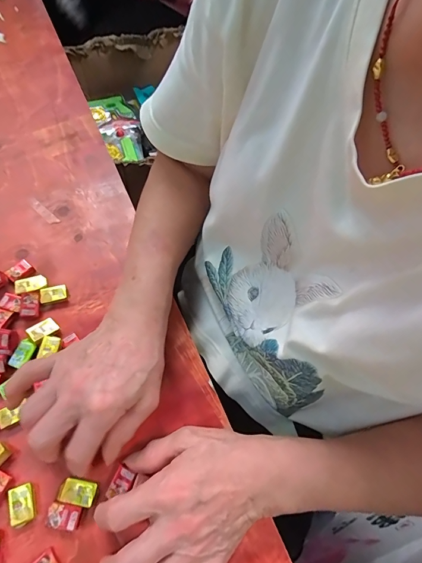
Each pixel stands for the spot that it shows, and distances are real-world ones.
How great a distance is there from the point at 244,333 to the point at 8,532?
0.798 feet

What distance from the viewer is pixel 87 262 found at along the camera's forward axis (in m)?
0.374

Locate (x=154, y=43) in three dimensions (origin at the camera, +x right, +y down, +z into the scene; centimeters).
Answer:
(-13.7, -58.0, 80.7)

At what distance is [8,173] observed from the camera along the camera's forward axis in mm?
434

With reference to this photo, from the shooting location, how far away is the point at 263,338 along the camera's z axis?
273 millimetres

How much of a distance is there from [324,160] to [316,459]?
219 millimetres

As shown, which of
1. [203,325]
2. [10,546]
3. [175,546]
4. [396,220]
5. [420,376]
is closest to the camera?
[396,220]

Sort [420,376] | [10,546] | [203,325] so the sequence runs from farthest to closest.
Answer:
[203,325], [10,546], [420,376]

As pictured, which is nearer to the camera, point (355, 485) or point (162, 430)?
point (355, 485)

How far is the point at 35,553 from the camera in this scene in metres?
0.253

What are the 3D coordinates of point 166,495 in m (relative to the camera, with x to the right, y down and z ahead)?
(-0.031, 0.148, 0.230)

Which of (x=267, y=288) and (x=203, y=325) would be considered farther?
(x=203, y=325)

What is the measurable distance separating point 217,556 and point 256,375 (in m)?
0.142

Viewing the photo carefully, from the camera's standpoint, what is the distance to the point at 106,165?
44.3 centimetres

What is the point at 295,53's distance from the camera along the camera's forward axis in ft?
0.650

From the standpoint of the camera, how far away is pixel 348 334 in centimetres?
21.2

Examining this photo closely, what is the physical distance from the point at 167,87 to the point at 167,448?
0.316 meters

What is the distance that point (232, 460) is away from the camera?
0.806ft

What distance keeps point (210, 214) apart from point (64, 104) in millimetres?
356

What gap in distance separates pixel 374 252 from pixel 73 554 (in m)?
0.308

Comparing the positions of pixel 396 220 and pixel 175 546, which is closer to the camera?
pixel 396 220

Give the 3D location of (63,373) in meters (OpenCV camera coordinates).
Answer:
(-0.114, 0.071, 0.257)

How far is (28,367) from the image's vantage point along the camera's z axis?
260 millimetres
